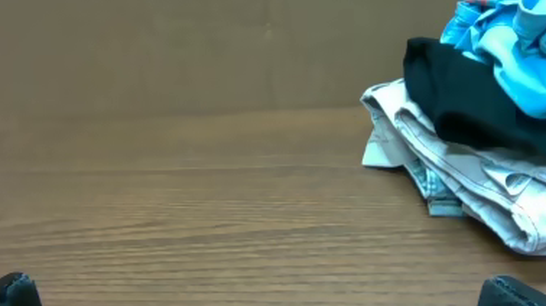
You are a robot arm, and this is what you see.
Operator: To bring the fabric at pixel 545,204 to the black cloth at pixel 455,91, is the motion to the right or to the left in the image?
Robot: left
Operator: Say the robot moves its gripper 13 centimeters forward in the direction it's pointing. Would the fingertips end up short of where they'd be level with the fabric at pixel 545,204? (yes/no)
Robot: yes
Operator: In the image, should the fabric at pixel 545,204 move up or down to reach the black cloth at pixel 455,91?
Robot: up
